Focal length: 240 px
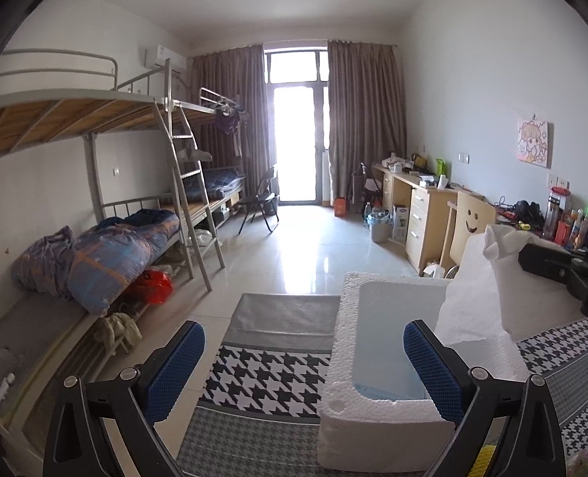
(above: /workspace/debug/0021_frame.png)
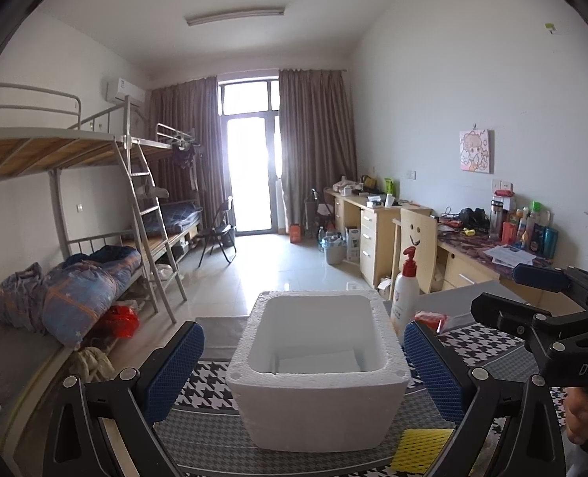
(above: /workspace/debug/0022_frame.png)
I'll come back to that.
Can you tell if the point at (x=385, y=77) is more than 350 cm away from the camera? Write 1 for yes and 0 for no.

0

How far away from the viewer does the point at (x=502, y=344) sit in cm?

33.7 cm.

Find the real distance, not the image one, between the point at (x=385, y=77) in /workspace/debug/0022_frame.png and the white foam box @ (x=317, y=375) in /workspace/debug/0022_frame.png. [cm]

307.8 cm.

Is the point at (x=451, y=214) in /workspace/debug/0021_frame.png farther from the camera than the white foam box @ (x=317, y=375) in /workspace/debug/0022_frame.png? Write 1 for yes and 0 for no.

1

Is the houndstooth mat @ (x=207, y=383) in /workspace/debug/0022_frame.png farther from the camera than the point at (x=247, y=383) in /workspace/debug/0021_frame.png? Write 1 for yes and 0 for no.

1

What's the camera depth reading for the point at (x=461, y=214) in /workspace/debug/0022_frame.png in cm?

123.4 cm.

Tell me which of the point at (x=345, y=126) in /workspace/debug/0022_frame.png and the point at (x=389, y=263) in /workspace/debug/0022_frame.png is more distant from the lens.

The point at (x=345, y=126) in /workspace/debug/0022_frame.png.

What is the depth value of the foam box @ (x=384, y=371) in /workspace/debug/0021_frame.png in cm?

24.9 cm.

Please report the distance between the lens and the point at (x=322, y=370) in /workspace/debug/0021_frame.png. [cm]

31.5 cm.

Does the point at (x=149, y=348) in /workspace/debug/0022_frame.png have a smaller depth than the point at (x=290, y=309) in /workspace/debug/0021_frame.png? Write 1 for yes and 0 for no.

0

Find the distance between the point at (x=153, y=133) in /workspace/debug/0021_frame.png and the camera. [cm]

254.7 cm.

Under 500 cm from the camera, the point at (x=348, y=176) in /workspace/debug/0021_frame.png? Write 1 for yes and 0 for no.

1

